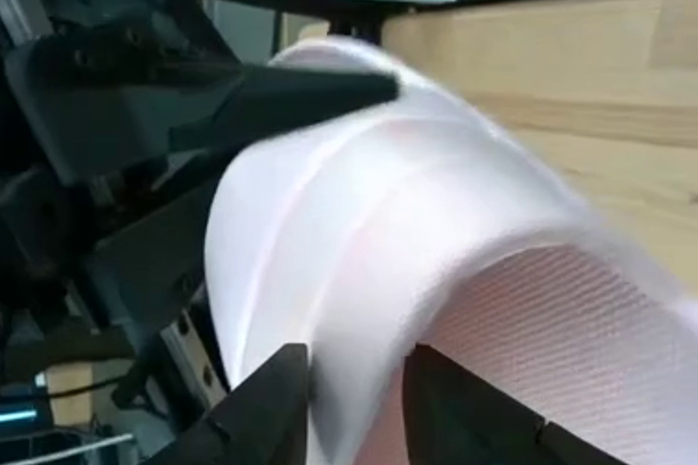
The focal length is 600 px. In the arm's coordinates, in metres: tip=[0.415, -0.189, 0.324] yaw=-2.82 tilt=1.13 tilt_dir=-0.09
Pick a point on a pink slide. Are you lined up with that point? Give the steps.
Pink slide: at (353, 427)
Spot straight below the gripper: right of the image
Error right in the image ≈ 0.012 m (measured parallel to the ground, though from here the point appears left of the landing spot)
Error up in the image ≈ -0.006 m
Image right, in the arm's axes = (cos(yaw), sin(yaw)) = (cos(-2.82), sin(-2.82)) = (-0.949, -0.316)
Image up, in the arm's axes = (-sin(yaw), cos(yaw)) = (0.316, -0.949)
Move = error right * image right + error up * image up = 0.012 * (-0.949, -0.316) + (-0.006) * (0.316, -0.949) = (-0.013, 0.002) m
New position = tip + move = (0.415, -0.189) + (-0.013, 0.002) = (0.402, -0.187) m
Length of the move = sqrt((-0.013)^2 + 0.002^2) = 0.013 m
Lined up (within 0.02 m)? 0.013 < 0.02, so yes
